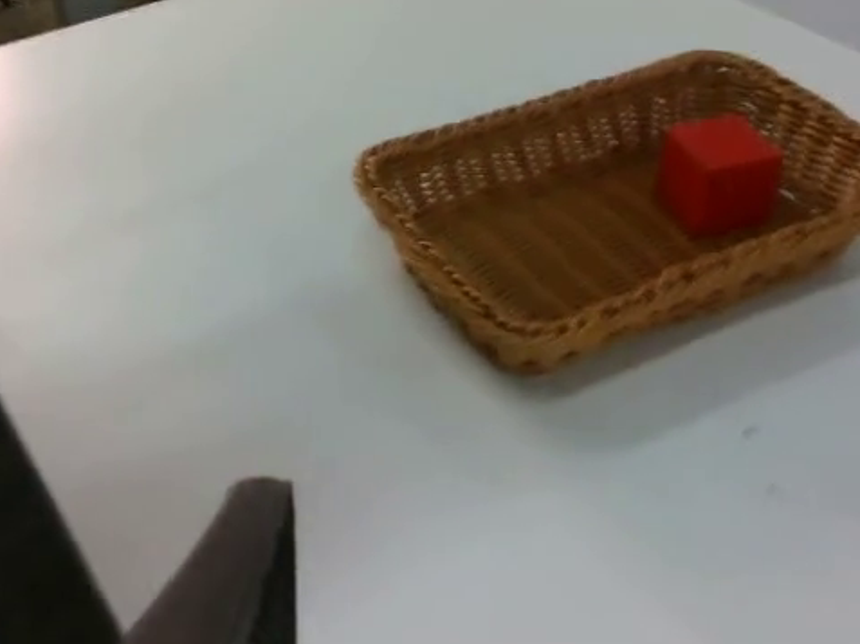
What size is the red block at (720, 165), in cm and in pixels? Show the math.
Real size ~ 7.1 cm
Opposite edges: (720, 118), (720, 233)
Size in pixels = 233 - 118 = 115 px
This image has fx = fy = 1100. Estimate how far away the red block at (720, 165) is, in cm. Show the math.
Distance = focal length * real size / size in pixels = 1100 * 7.1 / 115 = 67.9 cm
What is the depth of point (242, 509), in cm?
10.6
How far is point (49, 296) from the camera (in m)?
0.673
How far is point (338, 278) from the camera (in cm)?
67.9
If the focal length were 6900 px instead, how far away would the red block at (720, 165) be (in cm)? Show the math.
Distance = focal length * real size / size in pixels = 6900 * 7.1 / 115 = 426.0 cm
